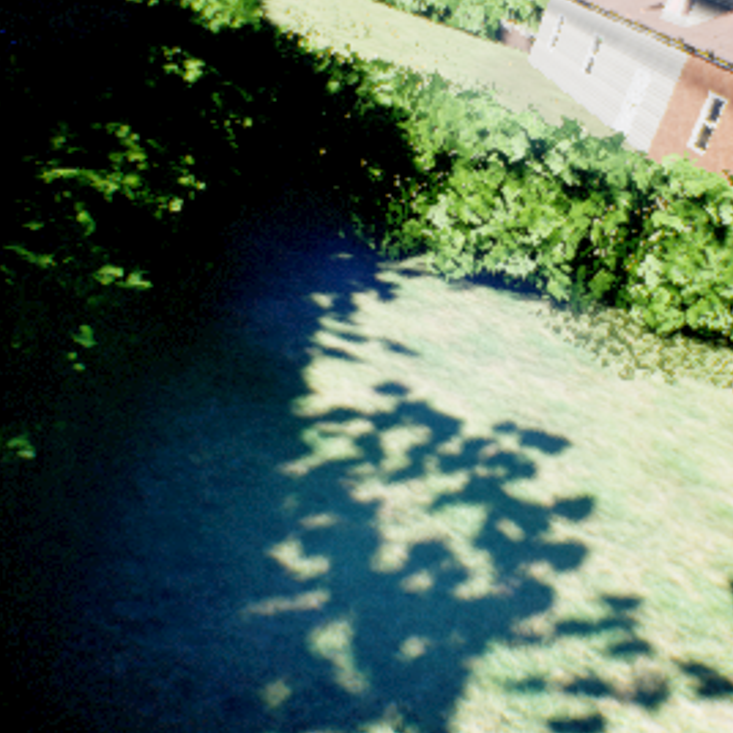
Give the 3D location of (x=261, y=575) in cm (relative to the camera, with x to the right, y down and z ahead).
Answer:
(-59, 121, 583)

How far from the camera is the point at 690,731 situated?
5672mm

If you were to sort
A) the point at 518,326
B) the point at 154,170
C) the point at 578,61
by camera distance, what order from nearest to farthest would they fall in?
the point at 154,170, the point at 518,326, the point at 578,61

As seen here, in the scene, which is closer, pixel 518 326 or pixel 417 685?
pixel 417 685

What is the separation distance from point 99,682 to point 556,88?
101ft

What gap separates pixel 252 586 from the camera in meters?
5.74

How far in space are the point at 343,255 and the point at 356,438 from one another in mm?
3785

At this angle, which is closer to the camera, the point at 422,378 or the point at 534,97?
the point at 422,378

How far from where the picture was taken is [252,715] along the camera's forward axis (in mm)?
4997

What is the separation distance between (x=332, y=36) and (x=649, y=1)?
11369mm

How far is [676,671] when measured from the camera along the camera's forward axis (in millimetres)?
6090

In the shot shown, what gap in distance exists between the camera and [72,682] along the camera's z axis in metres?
4.90

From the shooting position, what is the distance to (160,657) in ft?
16.9

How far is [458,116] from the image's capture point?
9.78 m

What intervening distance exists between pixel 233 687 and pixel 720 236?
8437 mm

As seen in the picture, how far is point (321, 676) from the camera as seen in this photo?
5304mm

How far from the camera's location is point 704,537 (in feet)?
24.9

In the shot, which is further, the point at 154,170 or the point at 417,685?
the point at 417,685

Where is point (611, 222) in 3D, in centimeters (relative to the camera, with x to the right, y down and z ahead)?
(308, -181, 1054)

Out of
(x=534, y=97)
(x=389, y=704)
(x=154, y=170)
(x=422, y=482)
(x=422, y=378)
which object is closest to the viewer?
(x=154, y=170)

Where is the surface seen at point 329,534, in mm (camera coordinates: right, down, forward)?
(-201, 1069, 6313)

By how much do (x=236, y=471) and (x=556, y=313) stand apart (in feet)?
18.4

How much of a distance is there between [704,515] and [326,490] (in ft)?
11.6
